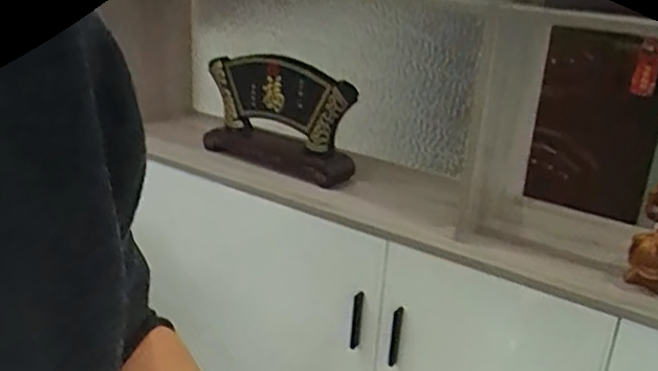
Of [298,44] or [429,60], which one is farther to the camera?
[298,44]

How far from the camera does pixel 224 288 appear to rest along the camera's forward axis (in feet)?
4.242

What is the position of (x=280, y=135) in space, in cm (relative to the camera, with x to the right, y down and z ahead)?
(-9.5, -9.7, 125.5)

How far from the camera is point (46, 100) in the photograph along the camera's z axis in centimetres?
21.6

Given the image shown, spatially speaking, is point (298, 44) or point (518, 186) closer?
point (518, 186)

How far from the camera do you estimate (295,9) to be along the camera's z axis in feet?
4.581

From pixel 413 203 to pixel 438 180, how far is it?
11.4 centimetres

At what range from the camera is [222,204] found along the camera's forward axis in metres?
1.297

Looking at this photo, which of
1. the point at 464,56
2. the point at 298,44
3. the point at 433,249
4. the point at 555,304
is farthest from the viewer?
the point at 298,44

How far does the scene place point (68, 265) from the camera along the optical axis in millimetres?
225

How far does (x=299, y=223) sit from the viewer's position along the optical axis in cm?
118.4

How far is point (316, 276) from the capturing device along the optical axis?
116.9 cm

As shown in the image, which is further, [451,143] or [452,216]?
[451,143]

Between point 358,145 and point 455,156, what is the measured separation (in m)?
0.236

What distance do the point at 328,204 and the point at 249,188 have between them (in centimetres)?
19.9

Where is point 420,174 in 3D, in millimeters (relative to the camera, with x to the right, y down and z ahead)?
(187, -22, 1312)

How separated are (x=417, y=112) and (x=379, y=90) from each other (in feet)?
0.331

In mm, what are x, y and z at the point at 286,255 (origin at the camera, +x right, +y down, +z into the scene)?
(-80, 131, 1211)

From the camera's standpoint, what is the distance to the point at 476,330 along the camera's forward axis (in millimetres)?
1006

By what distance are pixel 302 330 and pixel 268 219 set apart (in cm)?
21.9

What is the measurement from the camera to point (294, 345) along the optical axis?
1219mm

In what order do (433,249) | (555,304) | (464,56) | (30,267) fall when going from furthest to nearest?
1. (464,56)
2. (433,249)
3. (555,304)
4. (30,267)

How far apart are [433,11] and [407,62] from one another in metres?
0.116
